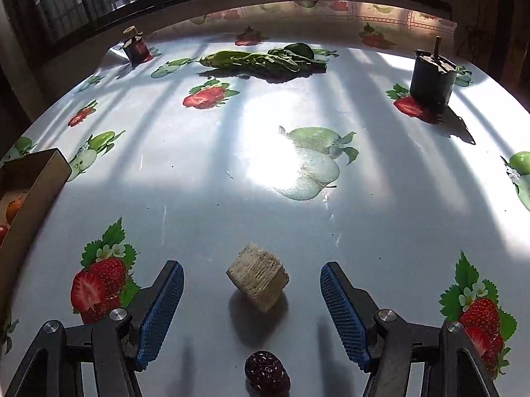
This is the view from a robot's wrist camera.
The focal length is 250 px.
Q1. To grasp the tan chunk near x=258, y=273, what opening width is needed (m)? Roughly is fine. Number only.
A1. 0.03

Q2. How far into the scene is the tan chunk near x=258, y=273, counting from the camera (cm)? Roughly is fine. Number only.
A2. 12

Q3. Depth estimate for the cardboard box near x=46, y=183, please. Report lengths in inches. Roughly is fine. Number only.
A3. 8

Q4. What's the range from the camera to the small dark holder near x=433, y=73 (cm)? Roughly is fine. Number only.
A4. 20

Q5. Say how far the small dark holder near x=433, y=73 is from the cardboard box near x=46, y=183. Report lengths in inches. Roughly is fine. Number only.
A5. 18

